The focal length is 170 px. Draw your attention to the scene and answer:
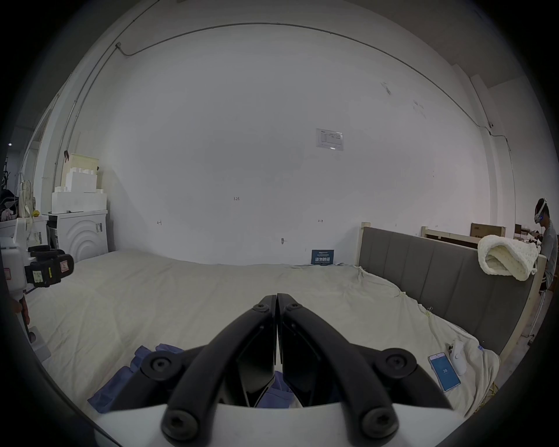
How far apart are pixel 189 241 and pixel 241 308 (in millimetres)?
780

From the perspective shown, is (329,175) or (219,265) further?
(329,175)

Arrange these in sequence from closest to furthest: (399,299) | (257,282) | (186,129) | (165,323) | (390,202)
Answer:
1. (165,323)
2. (399,299)
3. (257,282)
4. (186,129)
5. (390,202)

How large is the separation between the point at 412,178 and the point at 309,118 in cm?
110.7

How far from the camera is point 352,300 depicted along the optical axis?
63.5 centimetres

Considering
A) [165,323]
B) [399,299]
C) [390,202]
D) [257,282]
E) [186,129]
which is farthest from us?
[390,202]

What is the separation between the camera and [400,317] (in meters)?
0.452

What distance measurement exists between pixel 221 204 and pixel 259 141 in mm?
530

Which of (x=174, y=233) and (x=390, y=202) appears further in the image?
(x=390, y=202)

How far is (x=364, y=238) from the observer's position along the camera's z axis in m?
1.070

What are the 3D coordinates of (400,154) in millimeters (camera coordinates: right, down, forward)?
(1118, -641, 1186)

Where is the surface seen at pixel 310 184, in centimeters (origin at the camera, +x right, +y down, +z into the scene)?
(21.9, -28.3, 115.7)

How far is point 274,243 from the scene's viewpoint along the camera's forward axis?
116.9 centimetres

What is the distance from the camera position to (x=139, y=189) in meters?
1.046

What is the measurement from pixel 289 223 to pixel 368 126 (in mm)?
1095

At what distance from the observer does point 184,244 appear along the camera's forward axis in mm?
1115

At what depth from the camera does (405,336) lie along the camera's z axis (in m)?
0.350

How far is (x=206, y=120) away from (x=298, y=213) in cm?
102.1

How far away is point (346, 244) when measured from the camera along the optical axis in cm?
121.5

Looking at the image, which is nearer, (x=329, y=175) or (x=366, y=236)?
(x=366, y=236)

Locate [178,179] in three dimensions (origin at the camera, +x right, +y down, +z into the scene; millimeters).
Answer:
(-769, -339, 1072)

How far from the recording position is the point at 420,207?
1.248 metres

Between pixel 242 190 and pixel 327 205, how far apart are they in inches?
24.47
